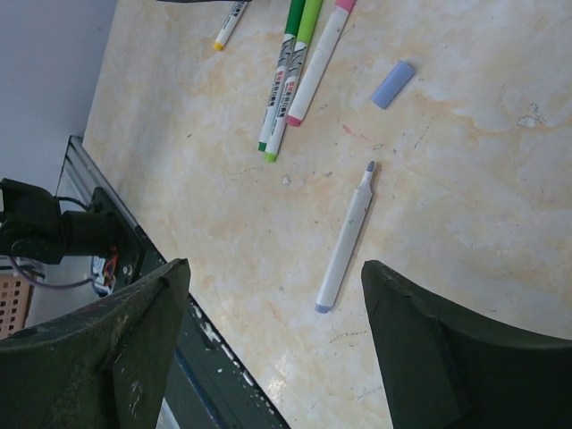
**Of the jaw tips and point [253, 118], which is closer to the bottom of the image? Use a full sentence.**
The jaw tips are nearer the bottom of the image than point [253, 118].

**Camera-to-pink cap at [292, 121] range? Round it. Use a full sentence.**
The pink cap at [292, 121] sits 28 cm from the camera.

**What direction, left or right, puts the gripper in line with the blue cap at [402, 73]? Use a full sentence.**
The side of the gripper that the blue cap at [402, 73] is on is the right.

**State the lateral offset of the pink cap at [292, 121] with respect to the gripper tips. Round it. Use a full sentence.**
The horizontal offset in the image from the tool tip to the pink cap at [292, 121] is 1 cm to the right.

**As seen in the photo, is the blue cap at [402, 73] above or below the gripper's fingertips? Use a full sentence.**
In the photo, the blue cap at [402, 73] is above the gripper's fingertips.

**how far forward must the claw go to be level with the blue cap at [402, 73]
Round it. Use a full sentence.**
The along-axis distance from the fingertips to the blue cap at [402, 73] works out to 13 cm.

